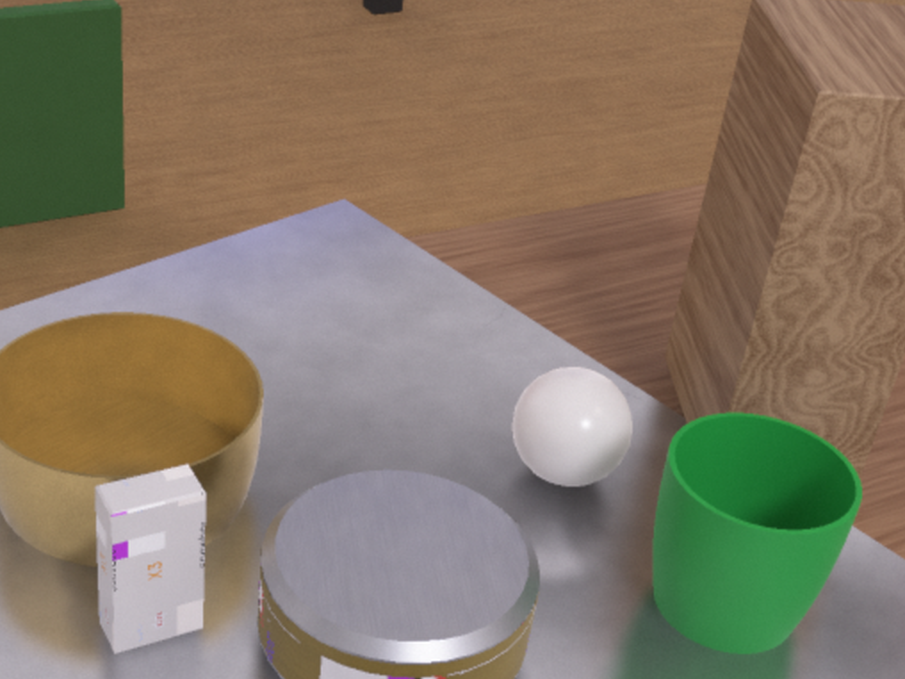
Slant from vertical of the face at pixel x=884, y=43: 90°
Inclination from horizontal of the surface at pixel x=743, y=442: 88°
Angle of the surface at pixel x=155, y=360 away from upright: 4°
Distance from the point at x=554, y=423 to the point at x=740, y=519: 71 mm
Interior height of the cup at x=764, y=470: 53 mm
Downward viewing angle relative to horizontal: 33°
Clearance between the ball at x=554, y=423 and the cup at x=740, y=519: 30 mm
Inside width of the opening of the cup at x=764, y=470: 56 mm
